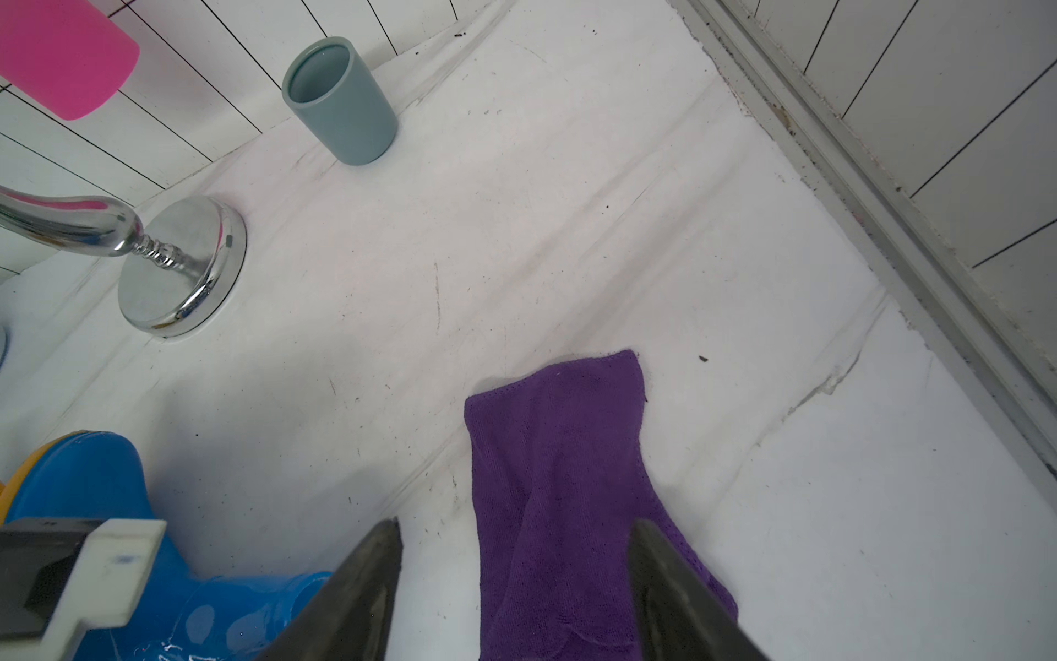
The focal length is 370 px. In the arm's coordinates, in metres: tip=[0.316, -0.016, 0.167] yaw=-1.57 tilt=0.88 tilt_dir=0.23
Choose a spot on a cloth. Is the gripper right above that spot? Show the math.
Cloth: at (560, 487)
Going straight down, the gripper lands at: (578, 514)
Gap right in the image ≈ -0.010 m
Gap up in the image ≈ 0.014 m
Image right, in the arm's axes = (cos(yaw), sin(yaw)) = (cos(-1.57), sin(-1.57)) = (0.001, -1.000)
Image up, in the arm's axes = (-sin(yaw), cos(yaw)) = (1.000, 0.001)
Move = gap right · image right + gap up · image up = -0.010 · (0.001, -1.000) + 0.014 · (1.000, 0.001) = (0.014, 0.010) m
Goal = tip + move = (0.316, -0.016) + (0.014, 0.010) = (0.330, -0.006) m
Length of the move = √(0.014² + 0.010²) = 0.017 m
Lined up (within 0.02 m)? 0.017 < 0.02, so yes
